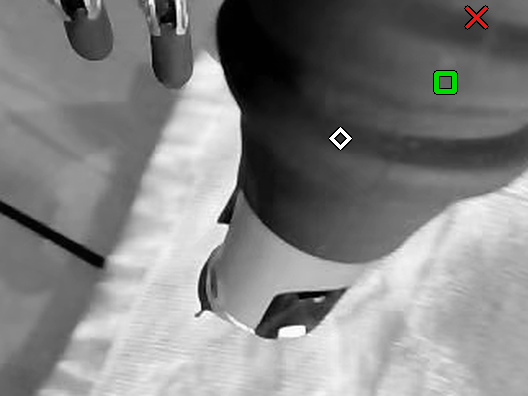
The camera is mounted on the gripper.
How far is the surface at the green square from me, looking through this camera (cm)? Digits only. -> 5.9
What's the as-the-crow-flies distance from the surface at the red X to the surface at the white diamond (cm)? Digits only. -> 2.2
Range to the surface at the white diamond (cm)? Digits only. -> 6.8
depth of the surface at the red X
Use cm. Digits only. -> 5.4
